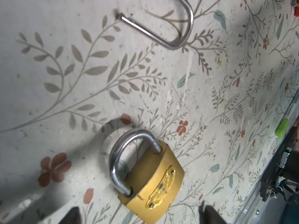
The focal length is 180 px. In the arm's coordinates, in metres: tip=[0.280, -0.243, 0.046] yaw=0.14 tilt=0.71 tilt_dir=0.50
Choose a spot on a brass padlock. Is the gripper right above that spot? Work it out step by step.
Brass padlock: at (155, 186)
Going straight down, the gripper lands at: (106, 186)
Error right in the picture ≈ 0.027 m
Error up in the picture ≈ -0.003 m
Picture right, in the arm's axes = (cos(yaw), sin(yaw)) = (cos(0.14), sin(0.14)) = (0.990, 0.140)
Picture up, in the arm's axes = (-sin(yaw), cos(yaw)) = (-0.140, 0.990)
Move = error right × picture right + error up × picture up = 0.027 × (0.990, 0.140) + (-0.003) × (-0.140, 0.990) = (0.027, 0.001) m
New position = tip + move = (0.280, -0.243) + (0.027, 0.001) = (0.307, -0.242) m
Length of the move = √(0.027² + 0.001²) = 0.027 m
Lined up (within 0.02 m)? 0.027 ≥ 0.02, so no
